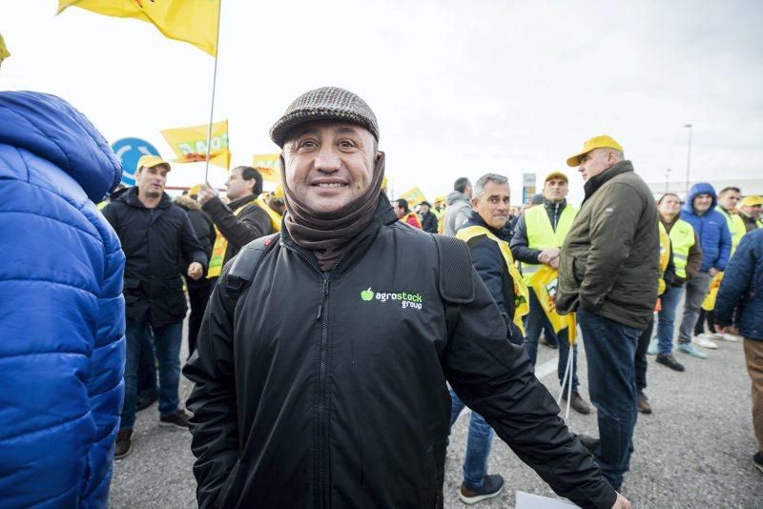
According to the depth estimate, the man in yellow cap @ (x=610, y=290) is 205 centimeters from the camera.
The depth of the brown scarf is 114 centimeters.
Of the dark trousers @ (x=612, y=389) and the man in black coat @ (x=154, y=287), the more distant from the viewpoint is the man in black coat.
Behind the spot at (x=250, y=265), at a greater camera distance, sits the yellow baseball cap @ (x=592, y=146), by 104 centimeters.
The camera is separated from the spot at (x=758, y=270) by 231 centimeters.
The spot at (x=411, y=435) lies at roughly 108 centimeters from the camera.
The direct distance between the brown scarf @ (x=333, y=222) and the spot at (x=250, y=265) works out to 28 centimeters.
